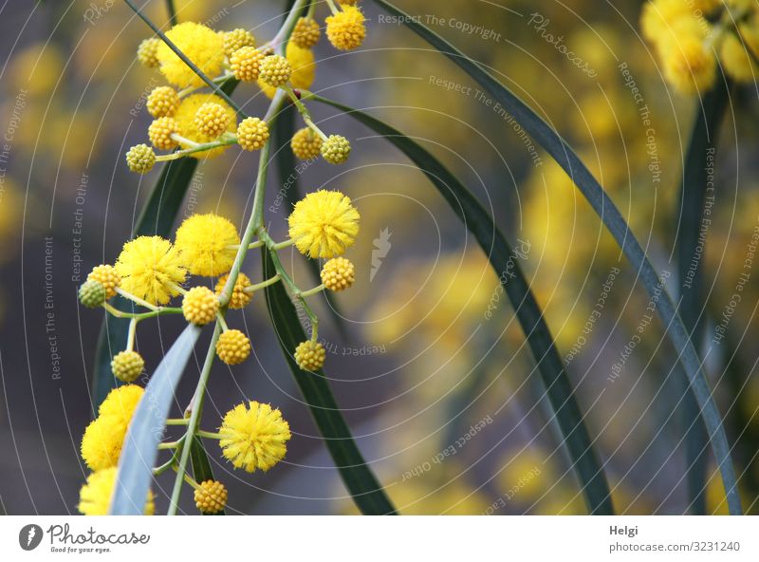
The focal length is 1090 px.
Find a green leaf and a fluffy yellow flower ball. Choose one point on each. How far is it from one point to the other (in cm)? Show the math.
Green leaf: pixel (694, 277), depth ≈ 22.5 cm
Fluffy yellow flower ball: pixel (110, 427), depth ≈ 17.0 cm
Offset across the image ≈ 11.0 cm
Depth offset = 22.5 - 17.0 = 5.5 cm
Straight-line distance = sqrt(offset across the image^2 + depth offset^2) = sqrt(11.0^2 + 5.5^2) = 12.3 cm
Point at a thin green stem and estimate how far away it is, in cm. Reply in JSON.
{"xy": [193, 421], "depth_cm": 16.2}
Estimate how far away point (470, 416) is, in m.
0.233
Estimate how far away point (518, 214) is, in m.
0.226
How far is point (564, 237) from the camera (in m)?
0.228
